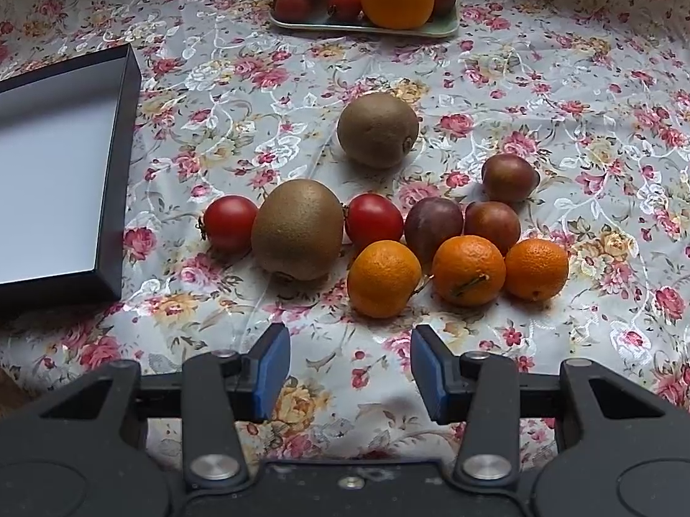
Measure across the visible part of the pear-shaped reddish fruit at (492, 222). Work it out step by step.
Actual size ~ 3.6 cm
Edges: (467, 208), (519, 237)
Size in the image = sqrt((519 - 467)**2 + (237 - 208)**2) = 60 px
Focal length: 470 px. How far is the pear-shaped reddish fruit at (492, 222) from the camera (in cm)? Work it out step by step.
Distance = focal length * actual size / size in the image = 470 * 3.6 / 60 = 28.2 cm
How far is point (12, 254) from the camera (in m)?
0.27
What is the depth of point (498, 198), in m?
0.29
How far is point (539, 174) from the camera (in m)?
0.32
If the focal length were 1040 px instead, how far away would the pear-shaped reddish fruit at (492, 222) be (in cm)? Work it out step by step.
Distance = focal length * actual size / size in the image = 1040 * 3.6 / 60 = 62.4 cm
